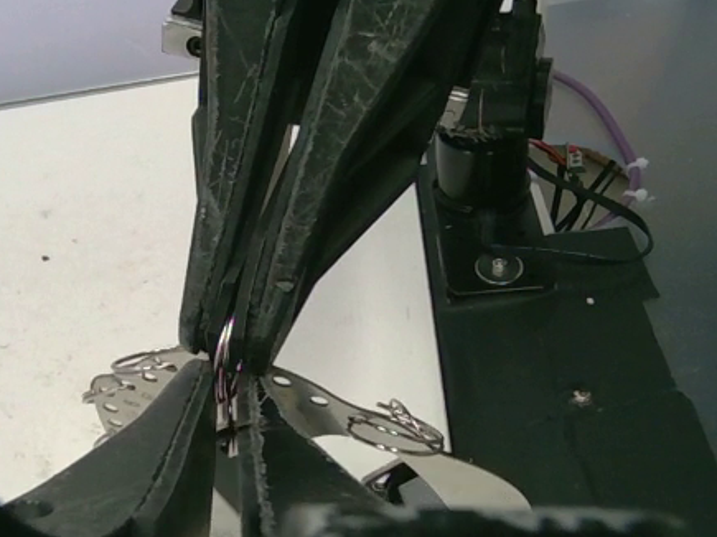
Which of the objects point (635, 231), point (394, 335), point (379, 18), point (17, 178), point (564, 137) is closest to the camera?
point (379, 18)

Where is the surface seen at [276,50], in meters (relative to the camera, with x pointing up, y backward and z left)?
(0.040, -0.130, 0.015)

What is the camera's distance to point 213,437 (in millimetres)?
120

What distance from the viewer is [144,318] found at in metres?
0.505

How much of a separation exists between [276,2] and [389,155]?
0.175 ft

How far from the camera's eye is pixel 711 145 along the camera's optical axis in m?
0.570

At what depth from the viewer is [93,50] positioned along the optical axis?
769 mm

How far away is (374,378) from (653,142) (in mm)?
293

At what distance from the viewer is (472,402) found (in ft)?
1.423

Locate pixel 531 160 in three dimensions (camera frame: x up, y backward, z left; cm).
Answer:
(8.0, -56.1, -12.6)

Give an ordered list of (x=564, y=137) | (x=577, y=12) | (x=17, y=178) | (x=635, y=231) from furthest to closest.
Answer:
(x=577, y=12), (x=17, y=178), (x=564, y=137), (x=635, y=231)

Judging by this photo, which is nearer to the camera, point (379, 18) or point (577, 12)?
point (379, 18)

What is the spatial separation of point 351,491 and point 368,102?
73mm

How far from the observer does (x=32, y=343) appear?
0.500 m

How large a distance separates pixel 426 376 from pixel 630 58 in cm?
37.2

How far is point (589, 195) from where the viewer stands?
1.775 feet

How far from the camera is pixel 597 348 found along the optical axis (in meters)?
0.452

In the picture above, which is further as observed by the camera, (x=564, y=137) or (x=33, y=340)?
(x=564, y=137)

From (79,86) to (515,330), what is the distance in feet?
1.948

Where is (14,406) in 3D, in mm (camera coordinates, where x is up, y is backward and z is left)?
(-95, -463, 239)

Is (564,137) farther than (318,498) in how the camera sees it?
Yes

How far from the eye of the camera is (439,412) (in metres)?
0.434

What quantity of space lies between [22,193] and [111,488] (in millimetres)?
623
